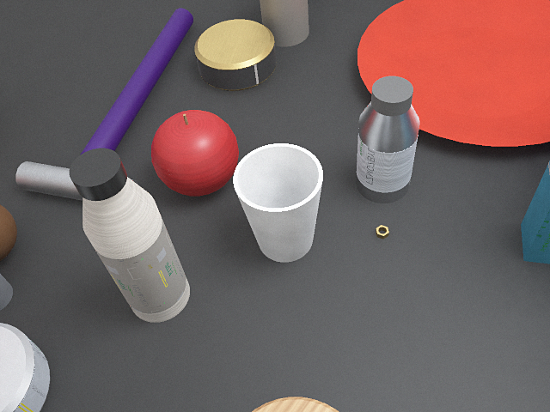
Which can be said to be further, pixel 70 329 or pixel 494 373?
pixel 70 329

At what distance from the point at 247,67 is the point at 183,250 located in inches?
8.13

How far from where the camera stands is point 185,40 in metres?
0.648

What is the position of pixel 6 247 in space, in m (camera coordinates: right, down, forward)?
(-0.220, 0.034, 0.453)

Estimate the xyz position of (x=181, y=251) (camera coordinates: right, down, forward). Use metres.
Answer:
(-0.078, 0.038, 0.465)

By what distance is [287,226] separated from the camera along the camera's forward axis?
1.308ft

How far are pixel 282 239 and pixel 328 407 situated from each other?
0.163 meters

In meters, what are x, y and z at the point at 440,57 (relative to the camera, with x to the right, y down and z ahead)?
(0.174, -0.156, 0.584)

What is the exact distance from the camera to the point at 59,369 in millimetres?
409

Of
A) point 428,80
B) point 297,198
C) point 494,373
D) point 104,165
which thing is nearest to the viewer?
point 104,165

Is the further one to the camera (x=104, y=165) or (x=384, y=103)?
(x=384, y=103)

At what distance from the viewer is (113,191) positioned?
32.1cm

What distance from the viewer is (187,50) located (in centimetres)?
63.6

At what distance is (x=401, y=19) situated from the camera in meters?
0.613

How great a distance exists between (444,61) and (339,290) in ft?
0.963

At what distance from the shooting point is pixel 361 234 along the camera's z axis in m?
0.460

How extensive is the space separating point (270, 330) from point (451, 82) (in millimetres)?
318

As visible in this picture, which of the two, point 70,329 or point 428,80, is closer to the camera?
point 70,329

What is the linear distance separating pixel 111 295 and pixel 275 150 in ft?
0.577

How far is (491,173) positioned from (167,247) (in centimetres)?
29.2

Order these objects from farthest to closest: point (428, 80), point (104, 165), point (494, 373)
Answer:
1. point (428, 80)
2. point (494, 373)
3. point (104, 165)

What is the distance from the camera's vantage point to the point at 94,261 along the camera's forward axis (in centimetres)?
46.6

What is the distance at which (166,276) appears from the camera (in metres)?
0.390
